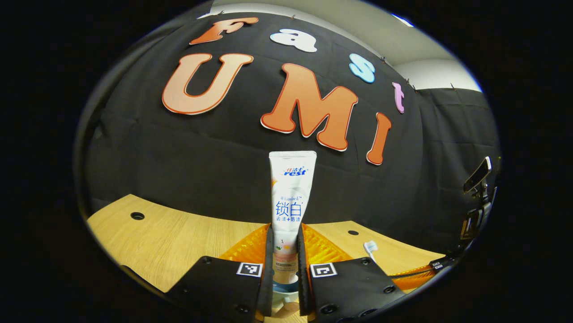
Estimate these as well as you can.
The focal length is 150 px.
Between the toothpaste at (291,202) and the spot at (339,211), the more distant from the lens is the spot at (339,211).
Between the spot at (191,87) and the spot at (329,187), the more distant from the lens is the spot at (329,187).
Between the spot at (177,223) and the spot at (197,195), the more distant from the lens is the spot at (197,195).
